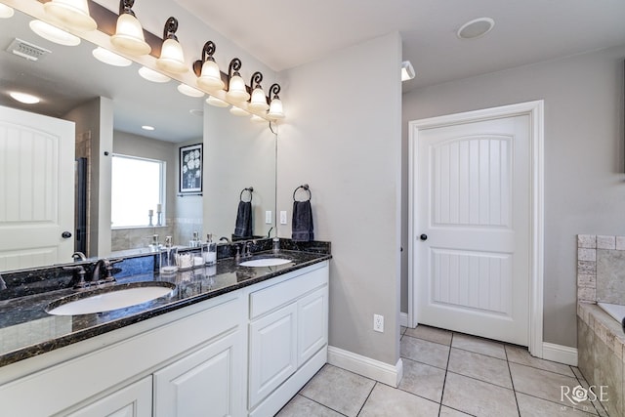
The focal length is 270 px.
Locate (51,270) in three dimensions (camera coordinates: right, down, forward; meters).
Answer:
(-1.15, 0.27, 1.19)

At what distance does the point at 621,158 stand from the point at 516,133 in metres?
0.68

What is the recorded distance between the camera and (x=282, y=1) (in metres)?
1.60

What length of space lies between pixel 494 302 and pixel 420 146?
1615mm

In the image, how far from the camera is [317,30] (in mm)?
1870

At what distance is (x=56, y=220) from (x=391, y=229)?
6.08 ft

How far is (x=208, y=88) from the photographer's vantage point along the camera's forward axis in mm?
1789

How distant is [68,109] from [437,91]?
2820mm

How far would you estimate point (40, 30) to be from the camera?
117 centimetres

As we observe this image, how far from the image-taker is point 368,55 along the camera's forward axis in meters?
1.97

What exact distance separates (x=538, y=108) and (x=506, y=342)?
203 centimetres

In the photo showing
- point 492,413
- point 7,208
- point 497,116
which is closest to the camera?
point 7,208

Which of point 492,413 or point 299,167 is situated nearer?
point 492,413

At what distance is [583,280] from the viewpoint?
2049mm

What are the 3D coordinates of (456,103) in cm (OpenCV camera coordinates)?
(136, -100, 257)

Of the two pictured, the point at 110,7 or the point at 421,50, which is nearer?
the point at 110,7

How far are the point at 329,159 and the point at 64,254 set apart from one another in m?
1.67

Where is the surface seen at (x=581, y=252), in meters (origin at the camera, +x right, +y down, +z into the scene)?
(2.04, 0.33, 2.06)

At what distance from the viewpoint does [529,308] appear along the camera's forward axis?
228cm

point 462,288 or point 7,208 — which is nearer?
point 7,208

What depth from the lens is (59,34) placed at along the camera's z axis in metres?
1.22

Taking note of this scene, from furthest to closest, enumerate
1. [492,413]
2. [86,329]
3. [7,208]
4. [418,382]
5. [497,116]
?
[497,116]
[418,382]
[492,413]
[7,208]
[86,329]

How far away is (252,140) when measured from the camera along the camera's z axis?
91.5 inches
